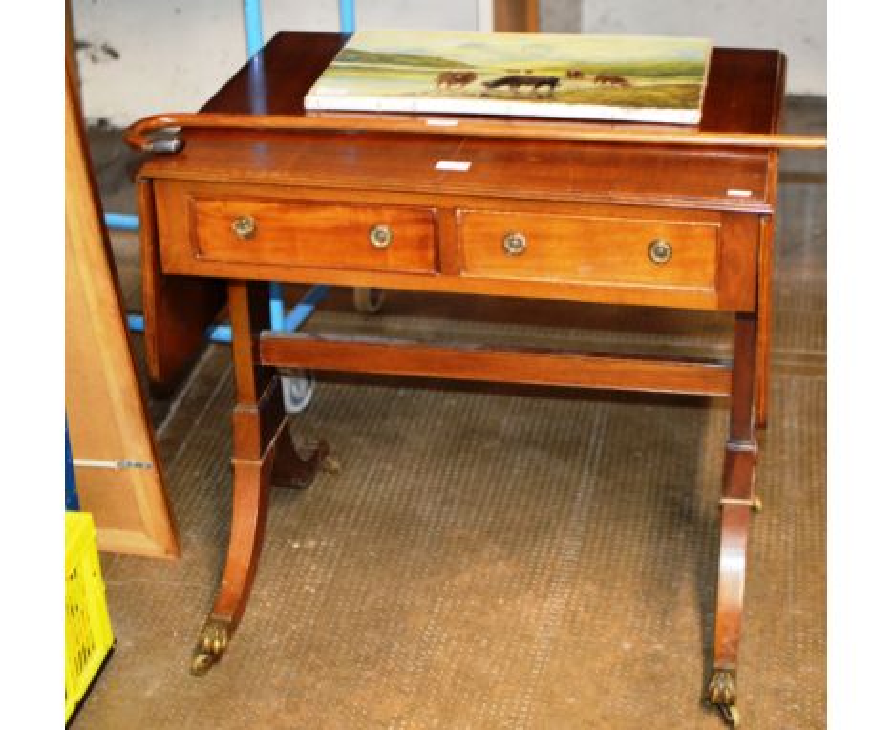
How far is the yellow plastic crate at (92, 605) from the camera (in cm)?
255.7
